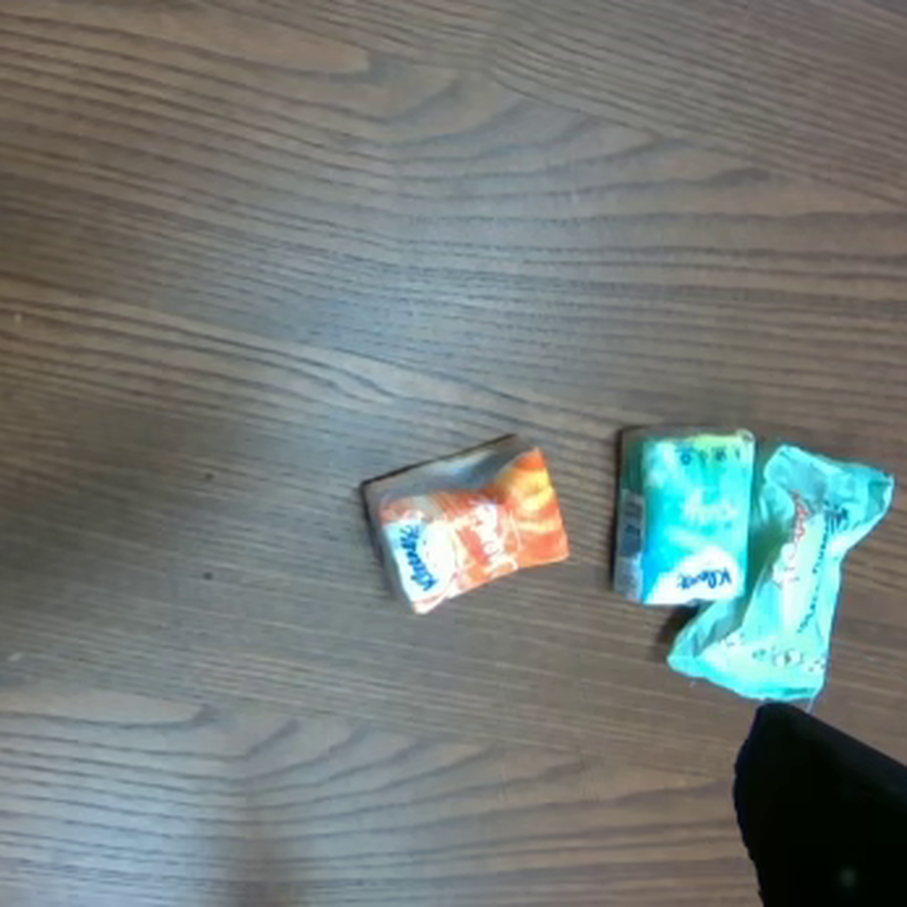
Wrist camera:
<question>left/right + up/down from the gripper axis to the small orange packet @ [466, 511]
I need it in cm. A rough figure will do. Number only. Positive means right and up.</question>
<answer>[5, -10]</answer>
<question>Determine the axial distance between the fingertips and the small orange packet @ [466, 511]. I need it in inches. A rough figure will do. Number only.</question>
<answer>9</answer>
